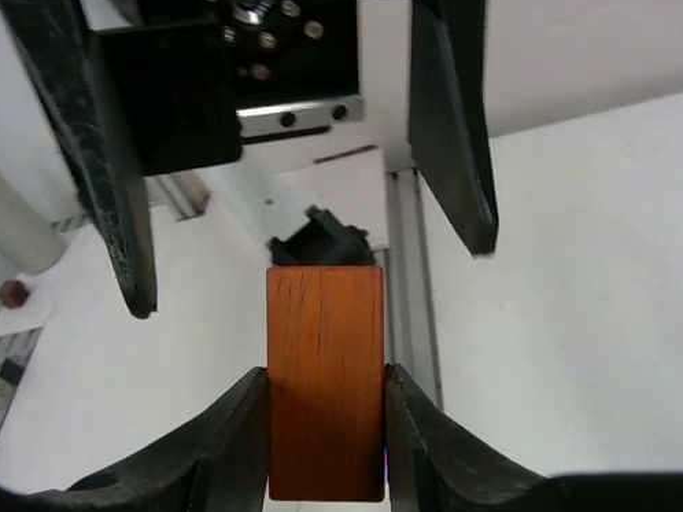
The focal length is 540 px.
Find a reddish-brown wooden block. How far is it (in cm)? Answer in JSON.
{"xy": [325, 342], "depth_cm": 13.7}
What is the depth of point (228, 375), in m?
0.598
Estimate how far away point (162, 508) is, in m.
0.063
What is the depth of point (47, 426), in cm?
63.2
